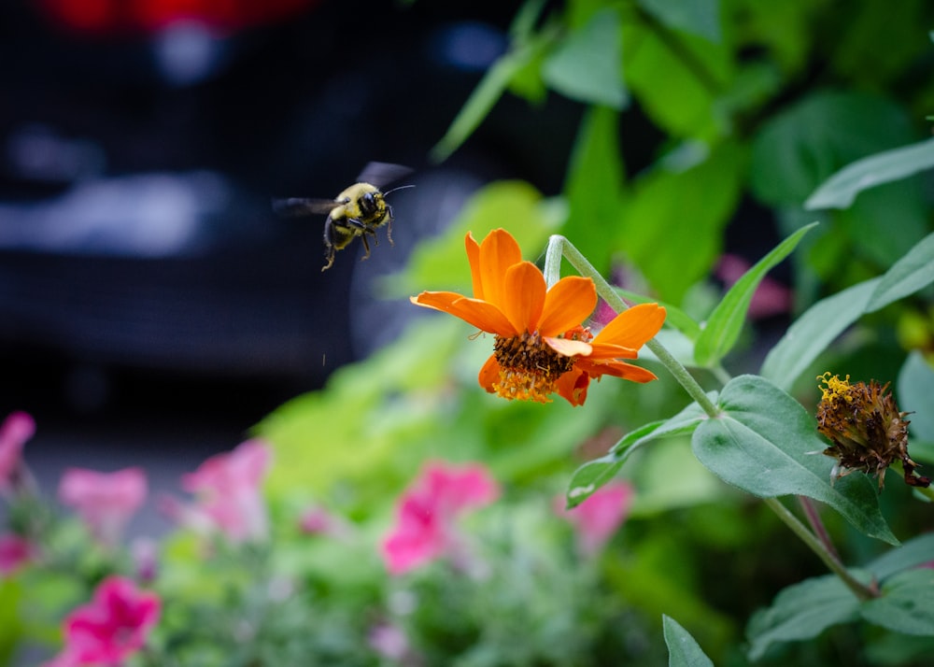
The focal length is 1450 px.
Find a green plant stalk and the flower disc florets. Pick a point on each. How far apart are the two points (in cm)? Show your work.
Green plant stalk: pixel (691, 389), depth: about 27.0 cm
Flower disc florets: pixel (864, 429), depth: about 25.5 cm
Offset in the image plane: about 2.9 cm
Depth offset = 27.0 - 25.5 = 1.5 cm
Straight-line distance = sqrt(offset in the image plane^2 + depth offset^2) = sqrt(2.9^2 + 1.5^2) = 3.3 cm
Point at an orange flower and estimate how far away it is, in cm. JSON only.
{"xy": [542, 326], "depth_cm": 26.5}
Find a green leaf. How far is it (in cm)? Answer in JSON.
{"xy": [781, 454], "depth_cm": 26.5}
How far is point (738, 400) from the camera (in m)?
0.274
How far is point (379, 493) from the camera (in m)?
0.647
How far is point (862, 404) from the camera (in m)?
0.258
